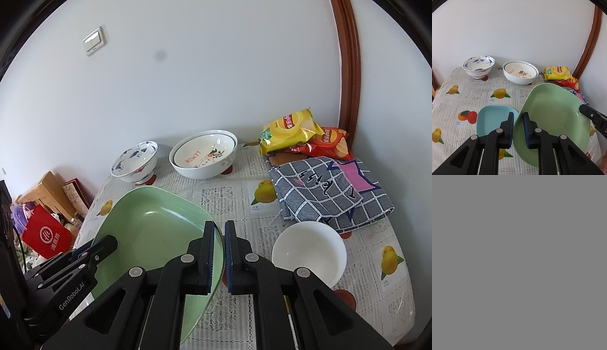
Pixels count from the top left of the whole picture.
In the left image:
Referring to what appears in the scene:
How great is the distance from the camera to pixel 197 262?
75 mm

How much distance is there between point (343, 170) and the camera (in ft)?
1.021

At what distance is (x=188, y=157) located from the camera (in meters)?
0.508

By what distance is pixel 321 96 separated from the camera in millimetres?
438

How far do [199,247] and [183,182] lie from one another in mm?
391

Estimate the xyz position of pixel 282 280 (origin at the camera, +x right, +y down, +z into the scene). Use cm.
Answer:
(3.0, 4.5, 6.4)

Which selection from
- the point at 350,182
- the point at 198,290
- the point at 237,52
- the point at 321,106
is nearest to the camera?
the point at 198,290

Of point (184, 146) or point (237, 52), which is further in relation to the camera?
point (184, 146)

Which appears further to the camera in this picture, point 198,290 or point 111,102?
point 111,102

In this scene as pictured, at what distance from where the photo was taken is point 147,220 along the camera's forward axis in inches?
6.50

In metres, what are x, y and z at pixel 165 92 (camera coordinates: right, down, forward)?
(-0.170, -0.289, 0.448)

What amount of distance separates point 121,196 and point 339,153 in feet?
2.166

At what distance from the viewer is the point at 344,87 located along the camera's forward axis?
0.382 meters

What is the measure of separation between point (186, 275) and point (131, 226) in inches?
4.94

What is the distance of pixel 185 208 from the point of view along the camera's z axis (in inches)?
5.90

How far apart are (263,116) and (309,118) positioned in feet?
0.580

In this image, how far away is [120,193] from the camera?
0.493 m

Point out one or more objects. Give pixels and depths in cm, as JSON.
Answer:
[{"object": "folded checked cloth", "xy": [330, 191], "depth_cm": 30.2}, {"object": "plain white bowl", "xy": [309, 253], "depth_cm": 24.0}]
